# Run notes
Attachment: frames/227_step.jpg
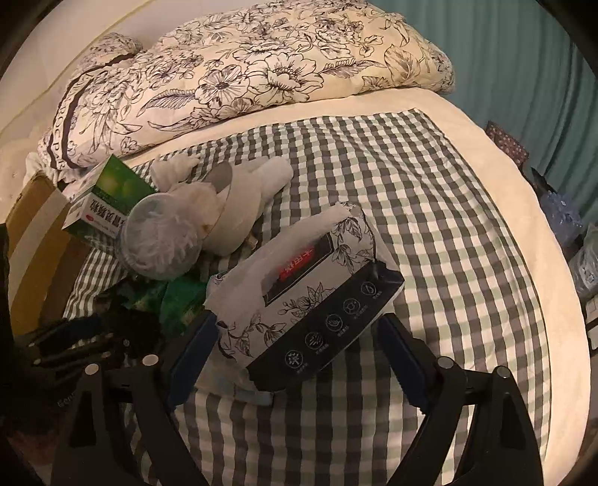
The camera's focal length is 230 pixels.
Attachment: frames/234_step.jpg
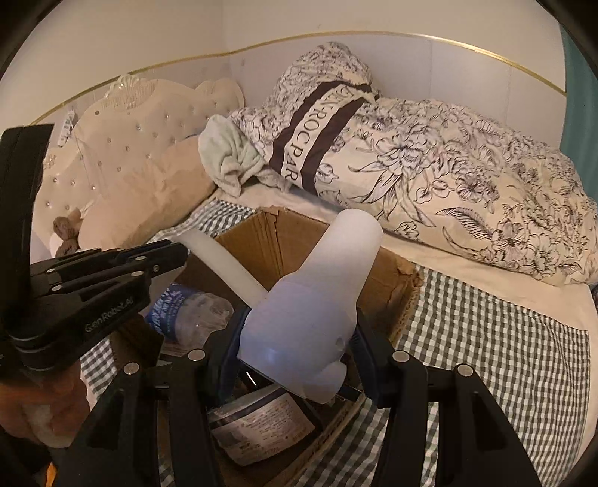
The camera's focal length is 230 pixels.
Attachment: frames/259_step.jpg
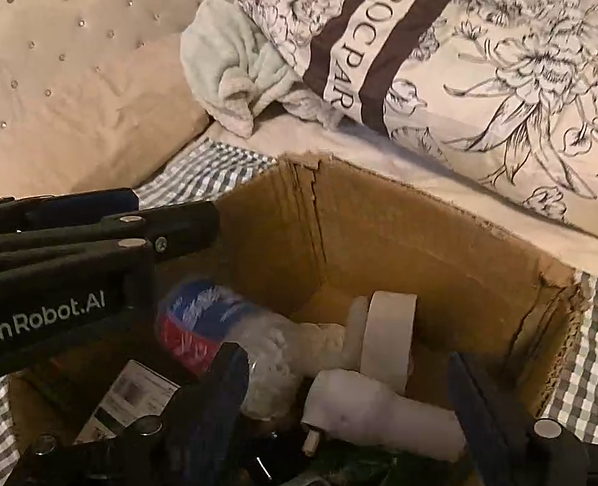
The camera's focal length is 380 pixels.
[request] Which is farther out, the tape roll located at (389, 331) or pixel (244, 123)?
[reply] Pixel (244, 123)
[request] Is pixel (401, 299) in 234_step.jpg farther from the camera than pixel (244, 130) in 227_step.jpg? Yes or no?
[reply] No
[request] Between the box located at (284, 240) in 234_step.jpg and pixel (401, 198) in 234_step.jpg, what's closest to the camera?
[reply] The box located at (284, 240) in 234_step.jpg
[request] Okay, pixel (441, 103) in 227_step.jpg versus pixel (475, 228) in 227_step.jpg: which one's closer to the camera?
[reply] Pixel (475, 228) in 227_step.jpg
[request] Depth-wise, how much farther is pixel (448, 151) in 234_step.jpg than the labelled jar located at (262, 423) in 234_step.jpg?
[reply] 20.6 cm
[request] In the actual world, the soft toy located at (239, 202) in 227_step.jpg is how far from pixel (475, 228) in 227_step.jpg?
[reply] 20.6 cm
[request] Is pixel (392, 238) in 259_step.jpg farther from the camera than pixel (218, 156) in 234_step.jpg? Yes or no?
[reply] No
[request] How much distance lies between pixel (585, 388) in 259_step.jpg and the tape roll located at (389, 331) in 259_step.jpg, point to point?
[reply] 19.6 cm
